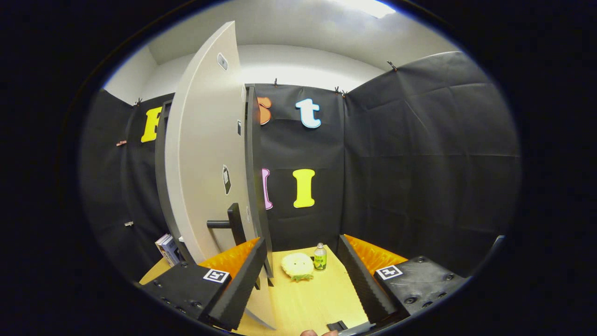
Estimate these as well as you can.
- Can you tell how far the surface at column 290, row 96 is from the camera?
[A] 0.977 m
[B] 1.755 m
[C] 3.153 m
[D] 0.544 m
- A
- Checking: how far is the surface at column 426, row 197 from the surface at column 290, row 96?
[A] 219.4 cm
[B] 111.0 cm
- B
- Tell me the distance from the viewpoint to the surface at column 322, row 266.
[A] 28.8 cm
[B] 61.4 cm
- B
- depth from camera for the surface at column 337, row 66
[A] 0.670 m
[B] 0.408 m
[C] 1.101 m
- C
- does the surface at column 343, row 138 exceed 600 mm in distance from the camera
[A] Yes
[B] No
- A
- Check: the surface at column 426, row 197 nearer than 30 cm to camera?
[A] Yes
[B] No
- B
